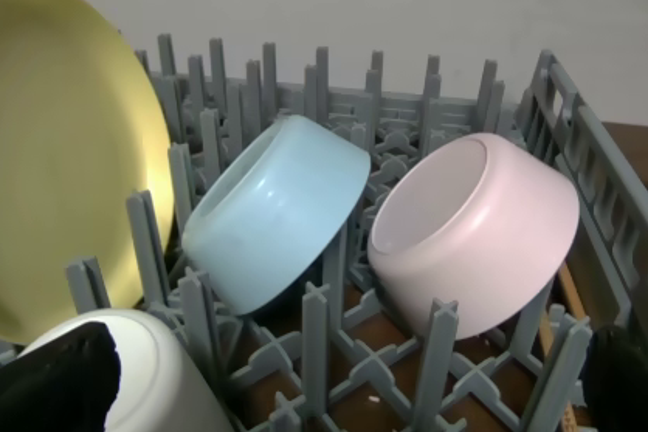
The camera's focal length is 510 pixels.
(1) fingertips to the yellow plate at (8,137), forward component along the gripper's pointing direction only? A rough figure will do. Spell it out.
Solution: One hundred fifty-nine millimetres.
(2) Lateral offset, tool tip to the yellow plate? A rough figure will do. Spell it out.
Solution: Left: one hundred sixty-six millimetres.
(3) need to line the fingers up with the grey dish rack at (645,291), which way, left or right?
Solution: Right.
